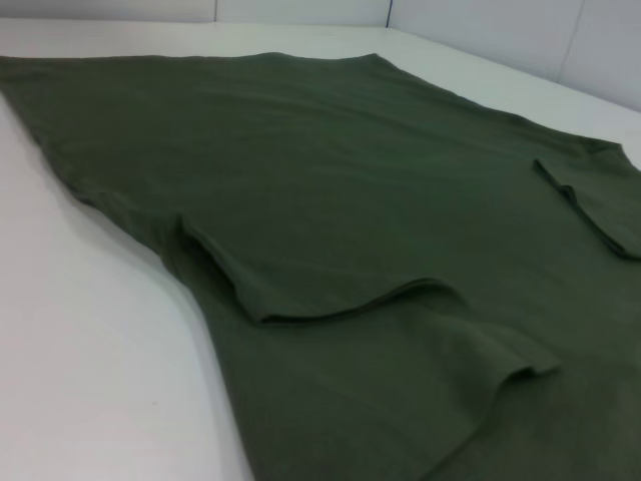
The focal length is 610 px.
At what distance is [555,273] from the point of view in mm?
385

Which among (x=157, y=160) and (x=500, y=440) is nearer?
(x=500, y=440)

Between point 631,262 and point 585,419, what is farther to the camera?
point 631,262

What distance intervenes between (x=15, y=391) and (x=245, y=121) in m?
0.378

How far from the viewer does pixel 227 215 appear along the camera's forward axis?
393mm

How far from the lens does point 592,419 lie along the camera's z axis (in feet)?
0.874

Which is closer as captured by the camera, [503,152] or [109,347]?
[109,347]

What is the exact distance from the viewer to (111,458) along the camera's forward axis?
8.32 inches

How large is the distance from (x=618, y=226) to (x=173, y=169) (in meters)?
0.334

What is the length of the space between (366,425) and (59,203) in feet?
0.790

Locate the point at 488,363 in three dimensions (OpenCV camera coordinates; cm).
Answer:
(8.0, 5.4, 28.0)

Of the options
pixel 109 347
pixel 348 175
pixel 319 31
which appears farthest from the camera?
pixel 319 31

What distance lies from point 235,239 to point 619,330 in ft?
0.723

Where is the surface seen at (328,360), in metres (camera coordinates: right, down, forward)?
(0.006, 0.052, 0.274)

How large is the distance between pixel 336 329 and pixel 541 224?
0.741 feet

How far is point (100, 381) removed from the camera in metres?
0.243

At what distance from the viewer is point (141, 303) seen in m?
0.293

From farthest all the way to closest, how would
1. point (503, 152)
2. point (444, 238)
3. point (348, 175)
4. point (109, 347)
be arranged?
1. point (503, 152)
2. point (348, 175)
3. point (444, 238)
4. point (109, 347)

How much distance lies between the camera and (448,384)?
271 millimetres

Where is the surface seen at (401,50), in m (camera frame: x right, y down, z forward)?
(0.144, -0.321, 1.012)

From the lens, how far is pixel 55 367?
24.6 centimetres

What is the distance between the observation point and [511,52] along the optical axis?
1.027 m

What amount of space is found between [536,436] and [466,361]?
45 mm
